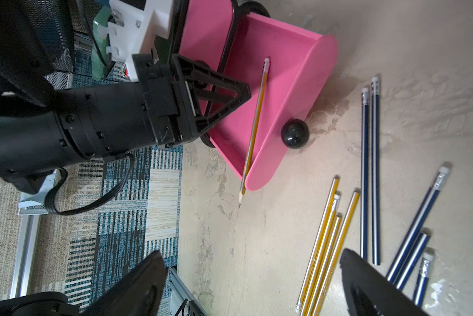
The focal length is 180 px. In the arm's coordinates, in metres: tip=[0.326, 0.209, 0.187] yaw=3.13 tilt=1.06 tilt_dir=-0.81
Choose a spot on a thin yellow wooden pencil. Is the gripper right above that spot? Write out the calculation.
Thin yellow wooden pencil: at (255, 122)
Where the gripper would land: (378, 230)
Gap right in the picture ≈ -0.104 m
Gap up in the picture ≈ 0.126 m
Picture right, in the arm's axes = (cos(yaw), sin(yaw)) = (cos(3.13), sin(3.13)) = (-1.000, 0.012)
Picture up, in the arm's axes = (-sin(yaw), cos(yaw)) = (-0.012, -1.000)
Move = gap right * picture right + gap up * picture up = -0.104 * (-1.000, 0.012) + 0.126 * (-0.012, -1.000) = (0.102, -0.127) m
Goal = tip + move = (0.326, 0.209) + (0.102, -0.127) = (0.428, 0.082) m
Length of the move = sqrt(0.102^2 + (-0.127)^2) = 0.163 m
Lined up (within 0.02 m)? 0.163 >= 0.02, so no
